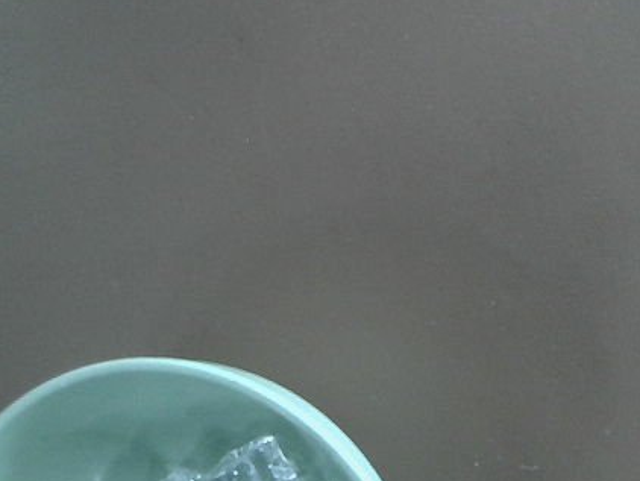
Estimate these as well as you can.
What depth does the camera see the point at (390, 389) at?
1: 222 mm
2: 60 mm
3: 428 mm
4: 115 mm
1
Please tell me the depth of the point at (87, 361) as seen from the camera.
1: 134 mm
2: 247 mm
2
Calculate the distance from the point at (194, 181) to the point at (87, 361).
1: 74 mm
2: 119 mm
1
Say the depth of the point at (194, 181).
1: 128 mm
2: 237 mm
2
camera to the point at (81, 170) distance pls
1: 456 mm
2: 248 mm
2
